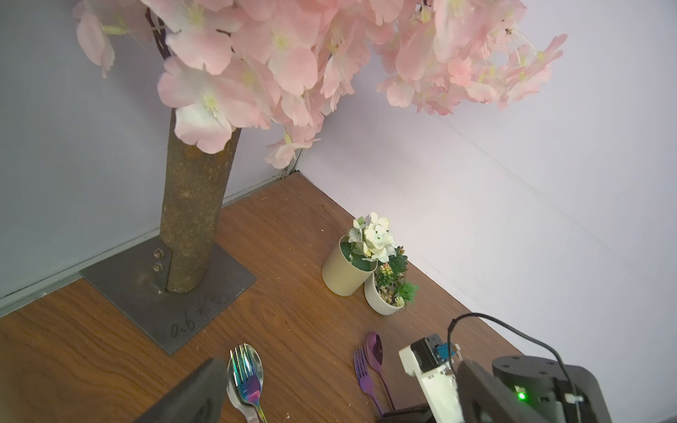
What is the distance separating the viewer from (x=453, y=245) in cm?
60.0

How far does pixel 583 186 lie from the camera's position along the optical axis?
18.25 inches

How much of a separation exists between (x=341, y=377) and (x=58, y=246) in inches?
15.34

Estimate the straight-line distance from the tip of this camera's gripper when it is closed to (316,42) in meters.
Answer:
0.134

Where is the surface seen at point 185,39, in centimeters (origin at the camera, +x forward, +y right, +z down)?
(8.9, -5.8, -6.7)

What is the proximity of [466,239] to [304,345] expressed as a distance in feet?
1.486

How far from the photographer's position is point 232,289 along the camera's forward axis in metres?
0.352

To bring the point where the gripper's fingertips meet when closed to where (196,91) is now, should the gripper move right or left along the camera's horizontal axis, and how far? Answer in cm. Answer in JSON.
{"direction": "left", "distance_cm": 6.3}

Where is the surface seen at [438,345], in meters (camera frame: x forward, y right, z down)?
(0.282, 0.118, 0.130)

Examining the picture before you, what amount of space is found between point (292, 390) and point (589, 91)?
2.147 feet

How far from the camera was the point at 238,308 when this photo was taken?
0.341 meters

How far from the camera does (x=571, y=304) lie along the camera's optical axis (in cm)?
55.3

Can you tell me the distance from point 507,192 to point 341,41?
534 millimetres

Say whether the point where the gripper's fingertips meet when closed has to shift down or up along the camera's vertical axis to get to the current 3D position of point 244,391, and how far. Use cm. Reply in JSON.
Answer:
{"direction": "down", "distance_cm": 12.5}

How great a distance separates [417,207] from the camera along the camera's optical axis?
1.959 feet

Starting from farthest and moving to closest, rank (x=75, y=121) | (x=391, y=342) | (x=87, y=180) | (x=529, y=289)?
(x=529, y=289), (x=391, y=342), (x=87, y=180), (x=75, y=121)

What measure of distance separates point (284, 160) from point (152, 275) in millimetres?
265

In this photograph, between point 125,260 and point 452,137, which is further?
point 452,137

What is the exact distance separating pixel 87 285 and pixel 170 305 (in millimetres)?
87

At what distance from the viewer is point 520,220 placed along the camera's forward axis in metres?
0.526

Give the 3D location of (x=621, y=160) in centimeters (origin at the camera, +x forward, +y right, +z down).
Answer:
(42.9, 51.0, -11.7)

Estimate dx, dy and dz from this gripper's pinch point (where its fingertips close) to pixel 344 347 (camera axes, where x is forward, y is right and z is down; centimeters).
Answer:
(29.2, 0.9, 13.1)

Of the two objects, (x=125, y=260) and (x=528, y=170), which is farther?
(x=528, y=170)

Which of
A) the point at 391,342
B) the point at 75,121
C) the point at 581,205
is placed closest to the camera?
the point at 75,121

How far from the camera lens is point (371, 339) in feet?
1.313

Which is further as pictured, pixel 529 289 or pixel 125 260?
pixel 529 289

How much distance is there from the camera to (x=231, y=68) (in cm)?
10.2
